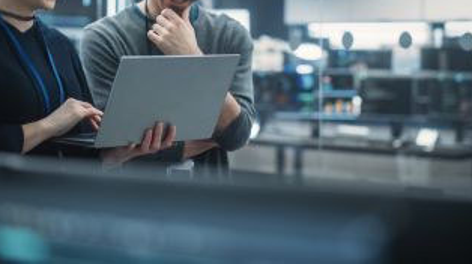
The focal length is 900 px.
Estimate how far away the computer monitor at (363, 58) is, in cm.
417.6
